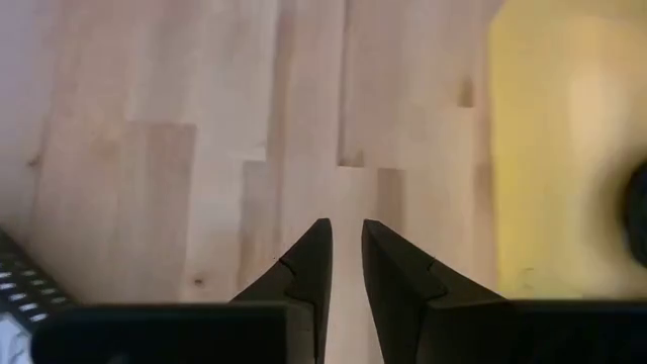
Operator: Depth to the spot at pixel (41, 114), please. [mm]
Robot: I'd say 195 millimeters.
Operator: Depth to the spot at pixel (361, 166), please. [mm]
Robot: I'd say 204 millimeters.
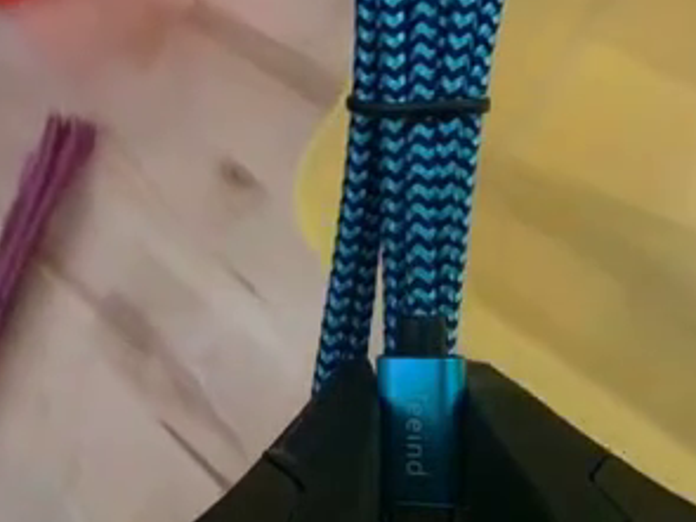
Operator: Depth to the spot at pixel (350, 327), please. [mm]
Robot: I'd say 102 millimeters.
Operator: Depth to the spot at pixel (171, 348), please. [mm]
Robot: I'd say 266 millimeters.
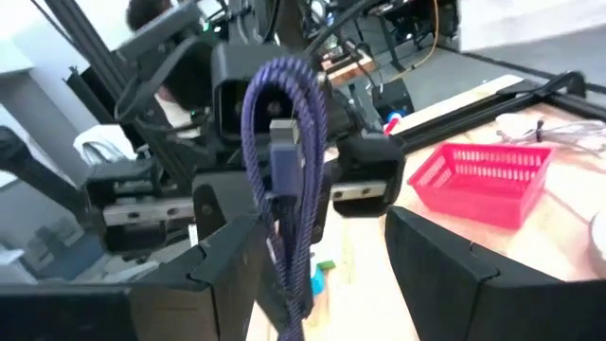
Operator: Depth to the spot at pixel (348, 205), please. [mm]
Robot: I'd say 221 millimeters.
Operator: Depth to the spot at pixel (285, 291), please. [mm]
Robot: I'd say 119 millimeters.
